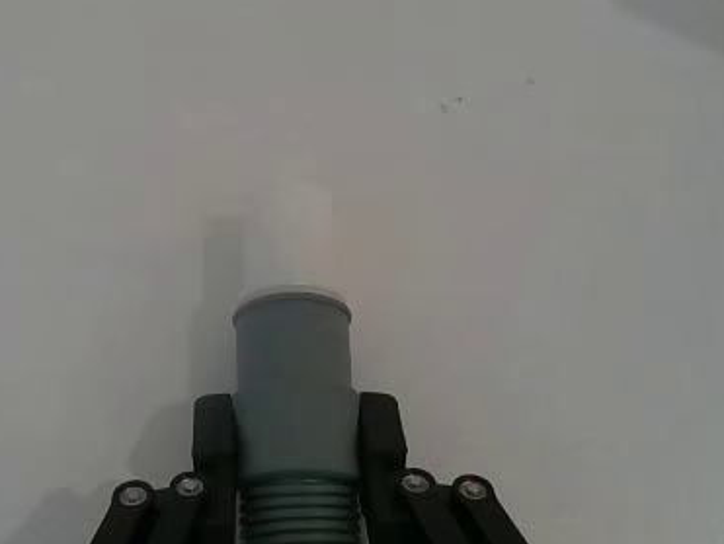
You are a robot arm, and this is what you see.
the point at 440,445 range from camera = 0.184 m.
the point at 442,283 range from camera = 0.205 m.
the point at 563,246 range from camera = 0.218 m.
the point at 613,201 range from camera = 0.229 m.
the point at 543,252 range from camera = 0.216 m.
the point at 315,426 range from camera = 0.157 m.
